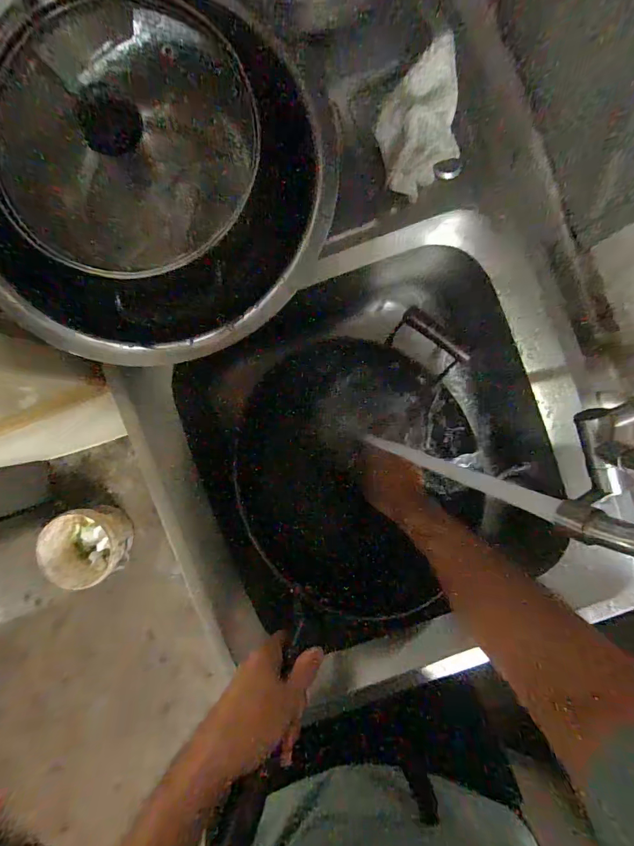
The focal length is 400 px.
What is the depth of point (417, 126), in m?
0.385
